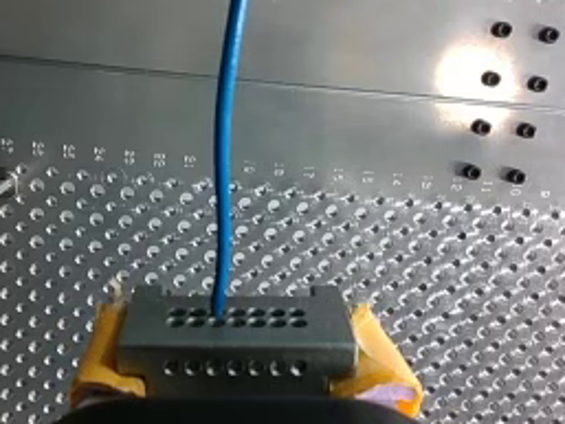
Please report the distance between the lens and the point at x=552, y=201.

Looks like 47 centimeters.

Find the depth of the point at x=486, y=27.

I'd estimate 43 centimeters.

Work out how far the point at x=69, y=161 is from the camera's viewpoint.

Roughly 43 centimeters from the viewpoint.

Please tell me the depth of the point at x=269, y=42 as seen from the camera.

About 42 centimeters from the camera.

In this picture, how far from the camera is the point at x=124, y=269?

That's 45 centimeters.

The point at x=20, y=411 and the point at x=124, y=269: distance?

roughly 14 centimeters

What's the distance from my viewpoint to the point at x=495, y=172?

Estimated at 46 centimeters.

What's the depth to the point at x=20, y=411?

47 centimeters.

